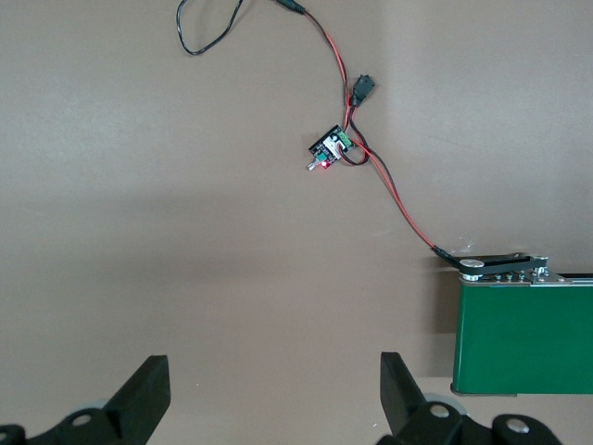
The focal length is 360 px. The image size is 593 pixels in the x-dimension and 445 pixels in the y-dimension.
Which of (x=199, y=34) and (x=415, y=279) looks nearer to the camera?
(x=199, y=34)

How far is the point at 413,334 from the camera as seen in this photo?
1.731 ft

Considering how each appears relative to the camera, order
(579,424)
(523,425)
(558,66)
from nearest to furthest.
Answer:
(523,425) → (558,66) → (579,424)

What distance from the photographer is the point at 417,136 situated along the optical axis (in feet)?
1.55

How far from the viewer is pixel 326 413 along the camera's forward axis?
55.7 cm

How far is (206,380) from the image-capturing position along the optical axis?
0.55m

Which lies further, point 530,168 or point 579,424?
point 579,424

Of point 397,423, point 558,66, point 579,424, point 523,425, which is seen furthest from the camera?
point 579,424

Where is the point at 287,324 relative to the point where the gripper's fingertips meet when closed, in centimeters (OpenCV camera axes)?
(-0.7, 8.3, 36.5)

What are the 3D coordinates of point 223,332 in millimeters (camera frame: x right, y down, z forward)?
(-113, 157, 534)

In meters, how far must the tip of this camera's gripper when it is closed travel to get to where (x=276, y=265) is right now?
0.35

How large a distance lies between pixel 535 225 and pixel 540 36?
24.2 cm

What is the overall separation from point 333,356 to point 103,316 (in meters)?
0.35

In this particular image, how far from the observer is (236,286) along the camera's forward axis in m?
0.52

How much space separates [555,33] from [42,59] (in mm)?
654

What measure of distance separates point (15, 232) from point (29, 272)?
0.06 meters

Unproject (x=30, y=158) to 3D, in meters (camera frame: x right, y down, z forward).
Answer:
(-0.370, -0.094, 0.488)

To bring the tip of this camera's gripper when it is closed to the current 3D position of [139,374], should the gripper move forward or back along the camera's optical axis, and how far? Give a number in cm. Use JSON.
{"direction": "back", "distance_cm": 3.2}

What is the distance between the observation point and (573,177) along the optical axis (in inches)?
18.85

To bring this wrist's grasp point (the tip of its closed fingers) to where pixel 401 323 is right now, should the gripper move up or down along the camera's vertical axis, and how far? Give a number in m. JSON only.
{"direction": "down", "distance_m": 0.079}

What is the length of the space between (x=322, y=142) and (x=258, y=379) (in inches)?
14.37

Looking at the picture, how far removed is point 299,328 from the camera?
1.738ft

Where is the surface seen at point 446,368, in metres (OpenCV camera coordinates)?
(0.221, 0.214, 0.538)

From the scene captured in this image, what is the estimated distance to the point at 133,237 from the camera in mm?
508

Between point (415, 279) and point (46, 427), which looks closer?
point (415, 279)

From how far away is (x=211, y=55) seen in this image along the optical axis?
458 millimetres

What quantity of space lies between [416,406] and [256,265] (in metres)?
0.41
